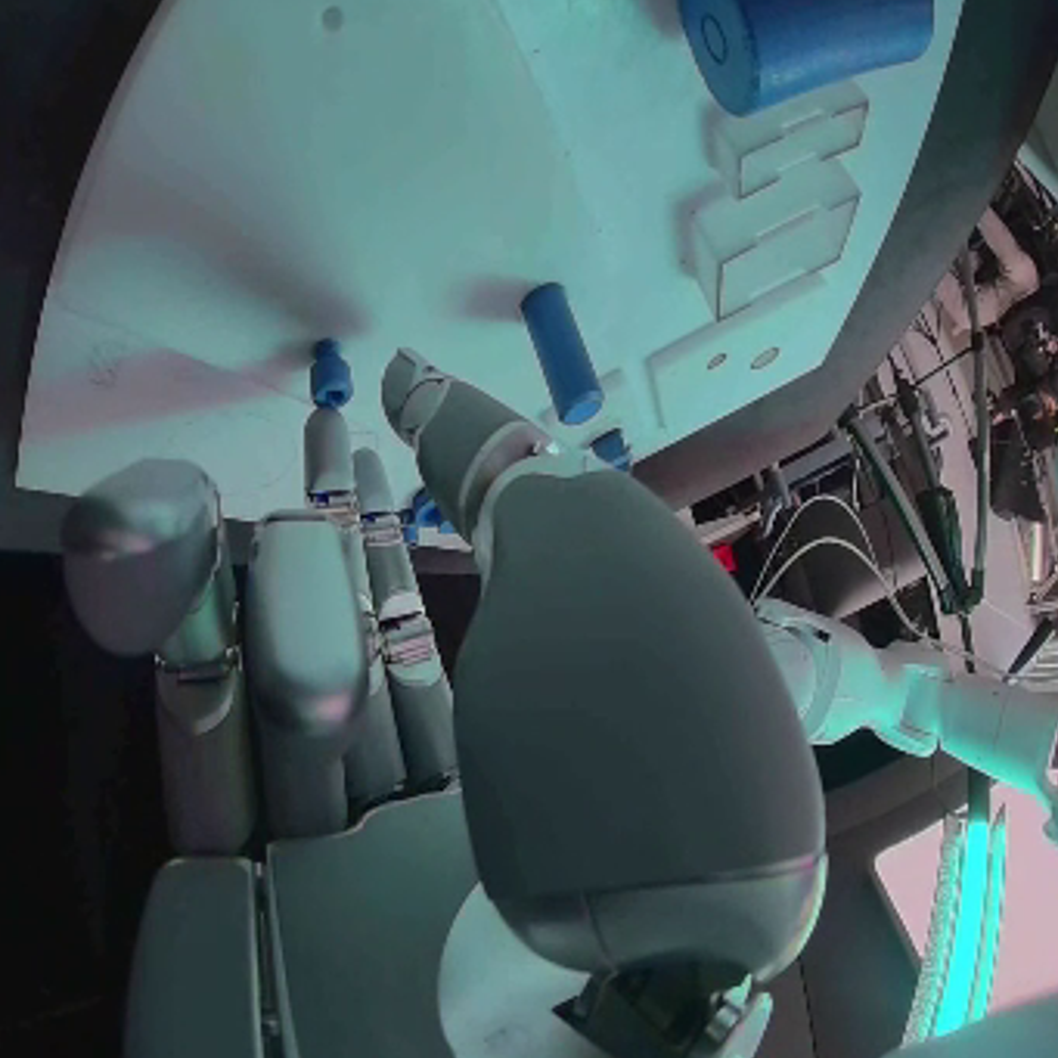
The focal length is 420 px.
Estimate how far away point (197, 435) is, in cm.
14.6
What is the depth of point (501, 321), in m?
0.16
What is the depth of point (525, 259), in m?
0.13
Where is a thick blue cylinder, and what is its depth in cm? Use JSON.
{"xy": [575, 389], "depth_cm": 12.3}
